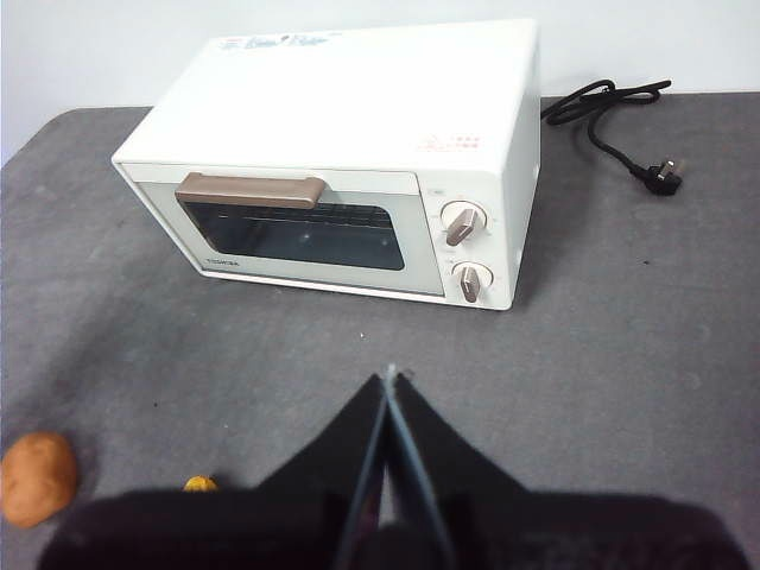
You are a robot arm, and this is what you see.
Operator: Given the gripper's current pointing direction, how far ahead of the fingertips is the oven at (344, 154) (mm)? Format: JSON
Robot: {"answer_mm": 313}
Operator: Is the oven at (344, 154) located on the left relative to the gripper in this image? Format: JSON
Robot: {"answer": true}
